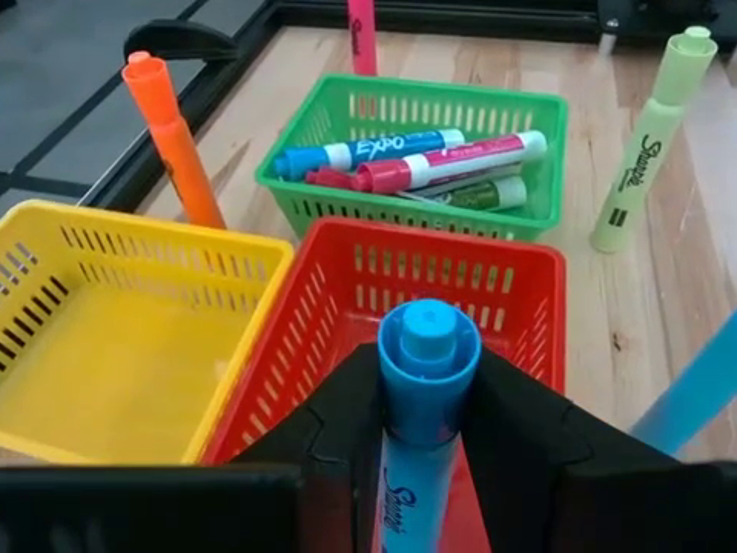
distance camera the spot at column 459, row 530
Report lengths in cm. Roughly 19.3 centimeters from the viewpoint.
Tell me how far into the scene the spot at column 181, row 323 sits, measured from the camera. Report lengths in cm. Somewhere near 26.5 centimeters.
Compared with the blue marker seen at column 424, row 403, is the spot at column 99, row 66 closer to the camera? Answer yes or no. no
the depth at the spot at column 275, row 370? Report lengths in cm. It's 20.1 centimeters away.
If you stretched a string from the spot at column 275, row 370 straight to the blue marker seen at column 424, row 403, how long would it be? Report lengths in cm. I get 12.4 centimeters.
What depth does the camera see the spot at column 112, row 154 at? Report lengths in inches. The spot at column 112, row 154 sits about 72.5 inches away.
